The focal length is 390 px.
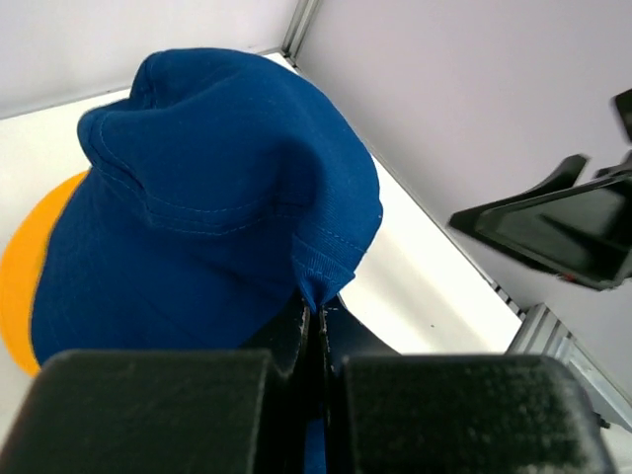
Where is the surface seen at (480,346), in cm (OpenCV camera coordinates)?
(26.5, 17.4, 63.1)

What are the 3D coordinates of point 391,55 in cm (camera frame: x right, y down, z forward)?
(13.2, -33.6, 70.0)

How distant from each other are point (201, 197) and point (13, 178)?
18.03 inches

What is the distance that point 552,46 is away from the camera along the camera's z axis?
1.774ft

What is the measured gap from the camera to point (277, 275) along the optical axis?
0.480 ft

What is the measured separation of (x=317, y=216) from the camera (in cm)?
11.8

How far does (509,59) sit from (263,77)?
585 millimetres

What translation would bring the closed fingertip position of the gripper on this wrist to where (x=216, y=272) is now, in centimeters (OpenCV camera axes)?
(-4.0, -0.5, 0.7)

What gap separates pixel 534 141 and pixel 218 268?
0.62 metres

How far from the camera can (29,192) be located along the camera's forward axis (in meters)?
0.46

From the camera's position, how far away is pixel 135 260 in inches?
6.60

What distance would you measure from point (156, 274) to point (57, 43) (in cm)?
47.5

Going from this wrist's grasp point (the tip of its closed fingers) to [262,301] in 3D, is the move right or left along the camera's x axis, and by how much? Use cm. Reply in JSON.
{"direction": "left", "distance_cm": 2.0}

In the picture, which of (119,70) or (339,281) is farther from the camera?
(119,70)

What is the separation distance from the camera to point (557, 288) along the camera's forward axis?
2.310ft

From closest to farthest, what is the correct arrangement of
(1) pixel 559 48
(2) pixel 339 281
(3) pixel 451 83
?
(2) pixel 339 281 < (1) pixel 559 48 < (3) pixel 451 83

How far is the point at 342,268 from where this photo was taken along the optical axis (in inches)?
4.63

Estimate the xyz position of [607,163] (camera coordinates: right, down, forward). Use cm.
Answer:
(42.4, -11.3, 56.1)

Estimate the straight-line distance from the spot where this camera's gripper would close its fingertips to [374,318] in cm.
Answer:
44.4

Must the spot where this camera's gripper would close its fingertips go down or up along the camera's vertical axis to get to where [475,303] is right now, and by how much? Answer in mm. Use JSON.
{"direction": "down", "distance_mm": 93}

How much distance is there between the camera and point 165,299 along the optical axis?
0.16m

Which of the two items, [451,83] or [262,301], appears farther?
[451,83]

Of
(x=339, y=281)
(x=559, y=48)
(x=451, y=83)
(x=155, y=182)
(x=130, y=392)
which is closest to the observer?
(x=130, y=392)

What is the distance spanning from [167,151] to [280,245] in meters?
0.06

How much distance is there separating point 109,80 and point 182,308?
54.9cm

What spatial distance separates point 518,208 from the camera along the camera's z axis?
0.24 metres

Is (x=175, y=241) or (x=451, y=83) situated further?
(x=451, y=83)
